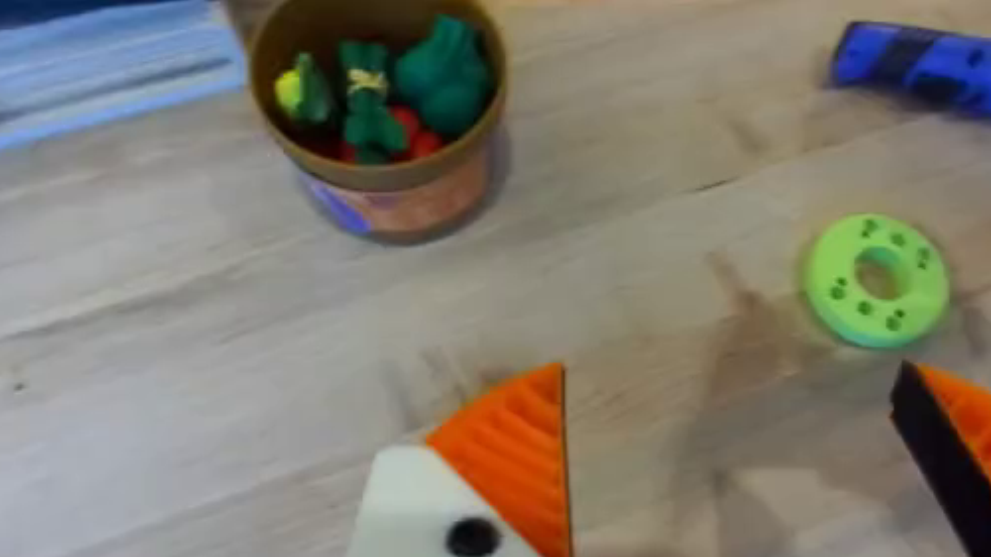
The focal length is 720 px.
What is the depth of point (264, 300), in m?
0.448
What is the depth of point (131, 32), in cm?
46.1
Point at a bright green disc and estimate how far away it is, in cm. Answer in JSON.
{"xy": [875, 322], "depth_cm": 45.1}
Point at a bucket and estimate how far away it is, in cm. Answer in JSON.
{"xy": [403, 203], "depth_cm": 41.0}
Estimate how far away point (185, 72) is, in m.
0.489
